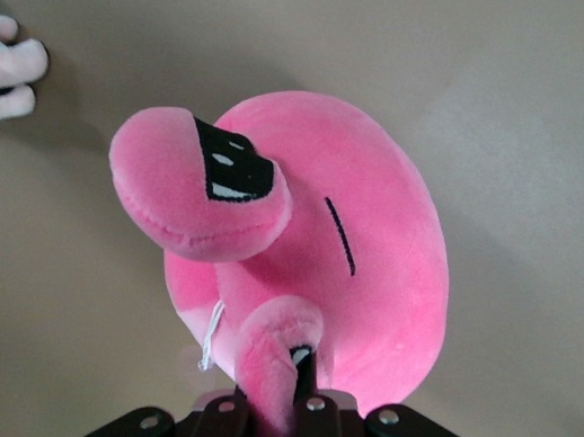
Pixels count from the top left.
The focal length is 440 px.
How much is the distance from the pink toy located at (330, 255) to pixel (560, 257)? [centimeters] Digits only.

35.9

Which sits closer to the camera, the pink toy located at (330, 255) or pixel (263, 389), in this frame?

pixel (263, 389)

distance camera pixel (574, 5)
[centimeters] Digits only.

38.1

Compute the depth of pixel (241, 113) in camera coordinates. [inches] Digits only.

9.0

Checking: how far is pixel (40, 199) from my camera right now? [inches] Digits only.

21.9

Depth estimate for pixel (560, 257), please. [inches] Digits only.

16.8

